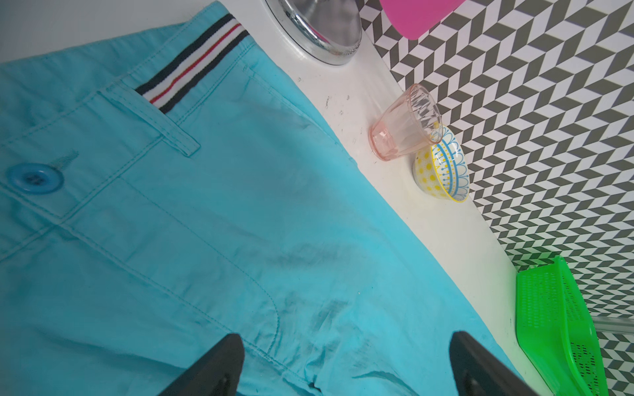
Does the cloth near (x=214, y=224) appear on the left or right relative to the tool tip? Left
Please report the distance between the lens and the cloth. 18.3 cm
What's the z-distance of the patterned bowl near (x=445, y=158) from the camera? 43.8 cm
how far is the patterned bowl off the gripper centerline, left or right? 23.0 cm to the right
